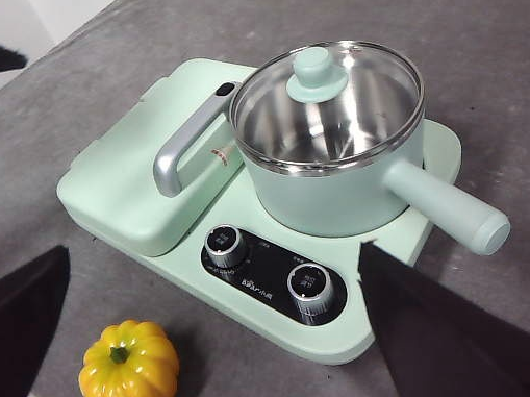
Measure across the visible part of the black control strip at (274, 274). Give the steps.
Physical size ≈ 4.8 cm
Edge pixels: (261, 301), (287, 250)
Size in pixels = √((287 − 261)² + (301 − 250)²) = 57 px
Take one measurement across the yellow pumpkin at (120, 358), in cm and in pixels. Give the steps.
Physical size ≈ 7.8 cm
Edge pixels: (83, 358), (177, 358)
Size in pixels = 177 − 83 = 94 px
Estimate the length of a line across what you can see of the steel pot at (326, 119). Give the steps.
Physical size ≈ 17.1 cm
Edge pixels: (327, 235), (349, 41)
Size in pixels = √((349 − 327)² + (235 − 41)²) = 195 px
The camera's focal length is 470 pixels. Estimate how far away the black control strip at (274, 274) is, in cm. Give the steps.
Depth = focal length × physical size / size in pixels = 470 × 4.8 / 57 = 39.6 cm
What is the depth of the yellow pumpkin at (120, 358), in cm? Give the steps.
Depth = focal length × physical size / size in pixels = 470 × 7.8 / 94 = 39.0 cm
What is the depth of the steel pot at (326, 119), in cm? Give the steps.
Depth = focal length × physical size / size in pixels = 470 × 17.1 / 195 = 41.2 cm
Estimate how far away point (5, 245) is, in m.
0.600
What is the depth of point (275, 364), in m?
0.393
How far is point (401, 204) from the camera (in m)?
0.381
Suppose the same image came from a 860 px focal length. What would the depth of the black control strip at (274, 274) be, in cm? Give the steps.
Depth = focal length × physical size / size in pixels = 860 × 4.8 / 57 = 72.4 cm
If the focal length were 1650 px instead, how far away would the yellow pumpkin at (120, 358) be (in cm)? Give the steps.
Depth = focal length × physical size / size in pixels = 1650 × 7.8 / 94 = 136.9 cm
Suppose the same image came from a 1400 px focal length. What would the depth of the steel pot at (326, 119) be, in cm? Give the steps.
Depth = focal length × physical size / size in pixels = 1400 × 17.1 / 195 = 122.8 cm
